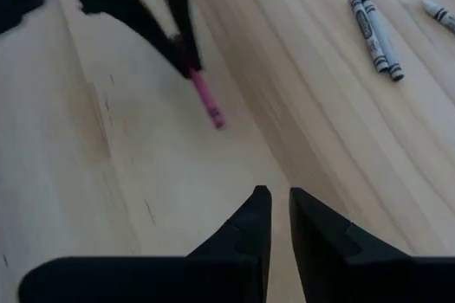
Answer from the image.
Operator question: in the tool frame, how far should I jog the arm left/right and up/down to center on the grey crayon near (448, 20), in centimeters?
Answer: right: 14.9 centimeters, up: 7.5 centimeters
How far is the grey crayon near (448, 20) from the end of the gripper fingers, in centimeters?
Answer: 23.3 centimeters
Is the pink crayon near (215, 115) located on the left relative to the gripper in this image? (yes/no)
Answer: yes
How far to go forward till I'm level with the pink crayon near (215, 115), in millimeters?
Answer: 117 millimeters
